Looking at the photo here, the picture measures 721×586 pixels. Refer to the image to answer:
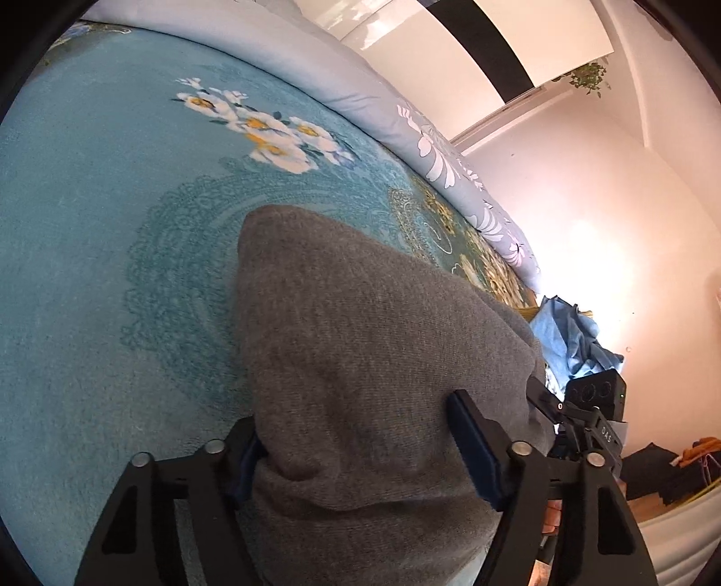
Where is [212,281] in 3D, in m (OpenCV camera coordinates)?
(-0.079, -0.019, 0.127)

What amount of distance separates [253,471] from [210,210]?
14.6 cm

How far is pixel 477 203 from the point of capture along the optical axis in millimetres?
591

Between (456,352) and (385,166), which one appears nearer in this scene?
(456,352)

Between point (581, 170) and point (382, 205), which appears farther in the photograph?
point (581, 170)

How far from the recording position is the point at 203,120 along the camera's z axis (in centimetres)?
16.2

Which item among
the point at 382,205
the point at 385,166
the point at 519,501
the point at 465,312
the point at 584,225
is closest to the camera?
the point at 519,501

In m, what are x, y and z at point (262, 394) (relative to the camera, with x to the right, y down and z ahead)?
(-0.033, 0.025, 0.083)

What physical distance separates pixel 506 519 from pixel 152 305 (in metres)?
0.150

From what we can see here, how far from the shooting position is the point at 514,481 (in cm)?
6.2

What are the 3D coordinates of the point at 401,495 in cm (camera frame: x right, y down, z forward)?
(1.4, 6.6, 8.7)

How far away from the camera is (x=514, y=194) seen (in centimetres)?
230.2

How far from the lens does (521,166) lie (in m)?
2.286

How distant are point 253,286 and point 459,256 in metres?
0.414

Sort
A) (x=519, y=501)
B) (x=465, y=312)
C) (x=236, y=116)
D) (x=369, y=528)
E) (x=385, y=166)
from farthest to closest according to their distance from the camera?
(x=385, y=166) → (x=236, y=116) → (x=465, y=312) → (x=369, y=528) → (x=519, y=501)

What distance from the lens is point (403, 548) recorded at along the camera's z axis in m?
0.076

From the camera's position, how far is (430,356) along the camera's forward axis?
110 millimetres

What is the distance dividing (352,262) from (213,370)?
0.077 meters

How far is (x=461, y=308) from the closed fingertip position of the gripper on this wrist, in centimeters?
6.3

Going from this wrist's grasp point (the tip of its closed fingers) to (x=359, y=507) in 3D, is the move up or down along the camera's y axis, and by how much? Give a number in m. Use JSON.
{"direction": "down", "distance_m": 0.031}

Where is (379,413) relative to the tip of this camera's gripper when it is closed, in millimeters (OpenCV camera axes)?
(5, -1, -38)

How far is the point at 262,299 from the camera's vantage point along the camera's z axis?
0.090m

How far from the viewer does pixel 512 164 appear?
2.369 metres

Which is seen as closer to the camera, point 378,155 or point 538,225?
point 378,155

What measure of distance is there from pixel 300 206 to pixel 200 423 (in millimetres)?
174

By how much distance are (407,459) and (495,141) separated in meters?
3.672

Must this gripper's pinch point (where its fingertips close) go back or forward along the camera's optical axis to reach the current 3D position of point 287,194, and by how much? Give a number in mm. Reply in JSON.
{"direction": "forward", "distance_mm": 69}
